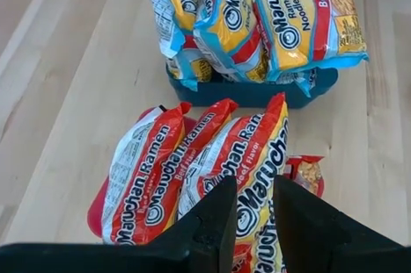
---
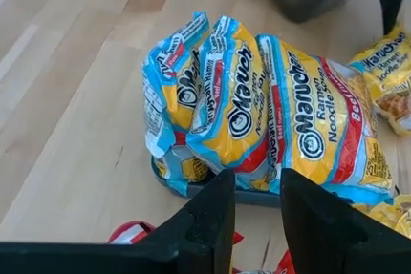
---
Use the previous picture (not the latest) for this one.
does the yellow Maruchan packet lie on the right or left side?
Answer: right
